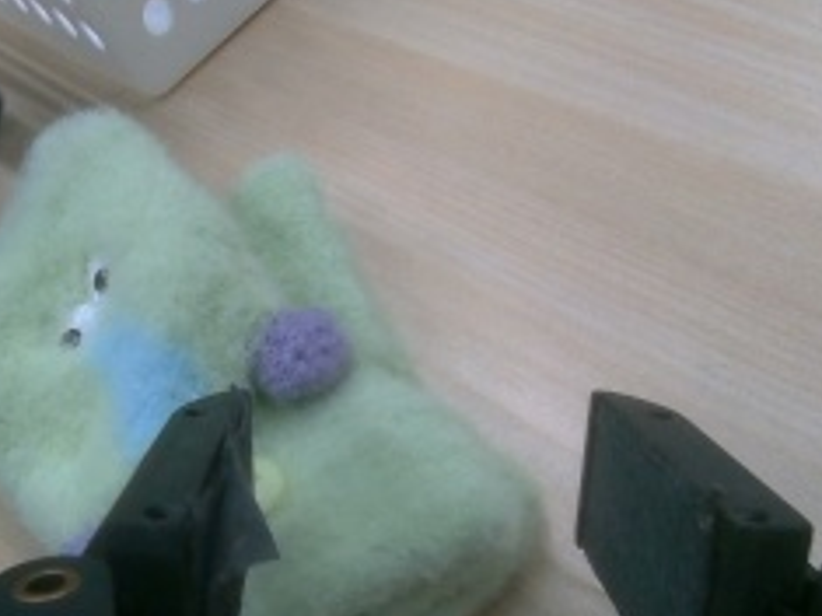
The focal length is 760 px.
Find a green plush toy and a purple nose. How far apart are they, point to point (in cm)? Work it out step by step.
Green plush toy: pixel (134, 299), depth ≈ 12.8 cm
Purple nose: pixel (302, 358), depth ≈ 12.5 cm
Offset across the image ≈ 3.0 cm
Depth offset = 12.8 - 12.5 = 0.3 cm
Distance = √(offset across the image² + depth offset²) = √(3.0² + 0.3²) = 3.0 cm
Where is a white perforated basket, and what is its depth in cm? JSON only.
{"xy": [145, 22], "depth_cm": 20.6}
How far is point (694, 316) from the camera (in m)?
0.15
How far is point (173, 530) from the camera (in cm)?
6.8
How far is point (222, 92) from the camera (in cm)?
22.0
